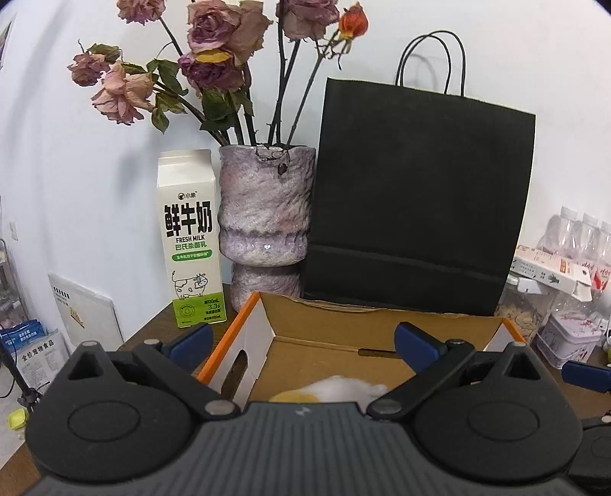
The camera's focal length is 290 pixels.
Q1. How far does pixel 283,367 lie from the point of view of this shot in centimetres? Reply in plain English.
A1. 31.3 centimeters or so.

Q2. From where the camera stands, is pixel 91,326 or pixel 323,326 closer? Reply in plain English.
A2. Pixel 323,326 is closest.

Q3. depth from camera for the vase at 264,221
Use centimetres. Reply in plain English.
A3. Somewhere near 32.7 centimeters.

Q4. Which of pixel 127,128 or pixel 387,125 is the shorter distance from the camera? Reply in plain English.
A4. The nearer one is pixel 387,125.

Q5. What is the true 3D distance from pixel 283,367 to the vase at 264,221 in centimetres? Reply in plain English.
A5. I'd say 17.2 centimeters.

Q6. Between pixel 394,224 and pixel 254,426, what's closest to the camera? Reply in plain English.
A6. Pixel 254,426 sits closer.

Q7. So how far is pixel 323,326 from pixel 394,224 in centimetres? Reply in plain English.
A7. ~14.8 centimeters

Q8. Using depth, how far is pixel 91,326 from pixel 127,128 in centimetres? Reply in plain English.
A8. Just about 65.2 centimeters.

